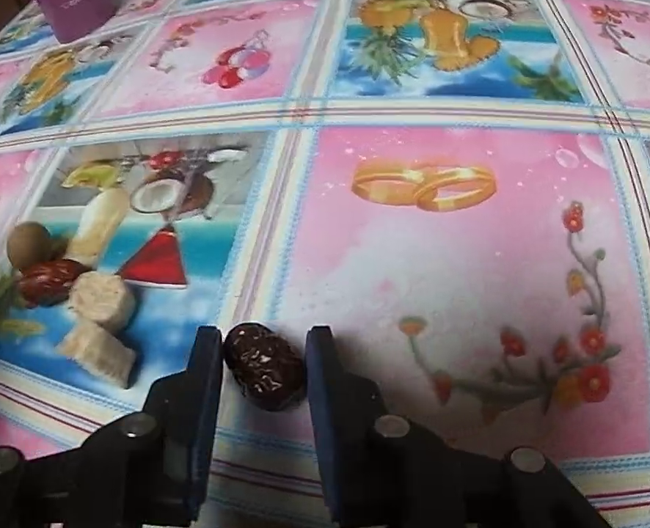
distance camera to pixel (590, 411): 10.7 cm.
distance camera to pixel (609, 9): 21.5 cm.
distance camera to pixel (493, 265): 13.8 cm.
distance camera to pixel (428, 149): 16.9 cm.
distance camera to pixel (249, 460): 11.7 cm.
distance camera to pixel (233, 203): 17.0 cm.
